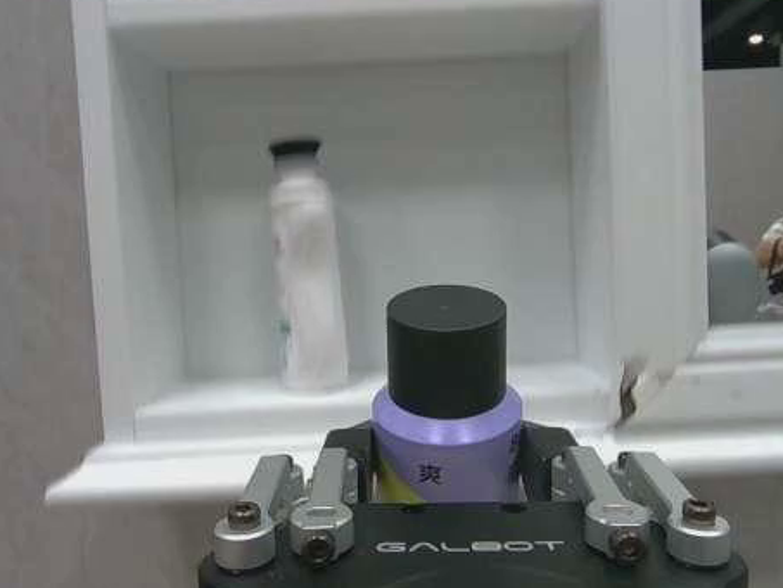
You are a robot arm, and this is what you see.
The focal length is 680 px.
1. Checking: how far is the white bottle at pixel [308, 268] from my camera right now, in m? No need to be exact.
about 0.39 m
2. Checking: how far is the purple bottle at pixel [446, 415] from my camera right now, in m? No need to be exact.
about 0.19 m
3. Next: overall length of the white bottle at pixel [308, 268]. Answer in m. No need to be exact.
about 0.15 m
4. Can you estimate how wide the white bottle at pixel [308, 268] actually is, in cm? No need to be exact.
about 4 cm
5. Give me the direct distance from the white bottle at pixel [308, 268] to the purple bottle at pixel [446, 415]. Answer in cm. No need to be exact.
about 22 cm
